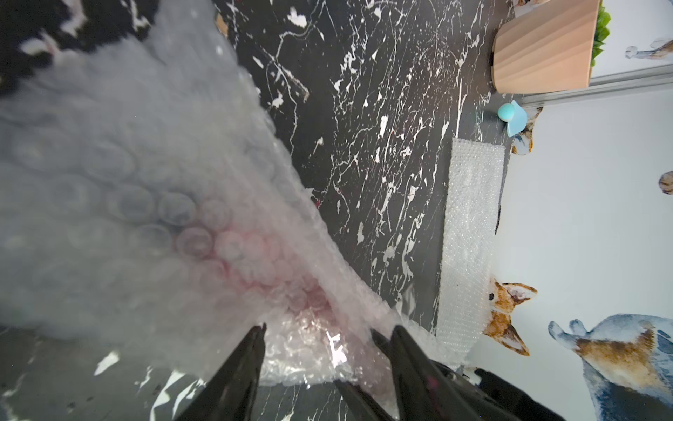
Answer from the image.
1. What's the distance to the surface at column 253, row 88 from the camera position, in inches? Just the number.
5.5
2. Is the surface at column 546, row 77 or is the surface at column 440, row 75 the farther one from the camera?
surface at column 546, row 77
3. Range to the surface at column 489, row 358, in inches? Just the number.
22.5
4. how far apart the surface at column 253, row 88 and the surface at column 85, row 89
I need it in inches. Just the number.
2.9
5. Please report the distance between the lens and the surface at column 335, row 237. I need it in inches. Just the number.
8.0
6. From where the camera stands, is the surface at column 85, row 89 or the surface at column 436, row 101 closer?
surface at column 85, row 89
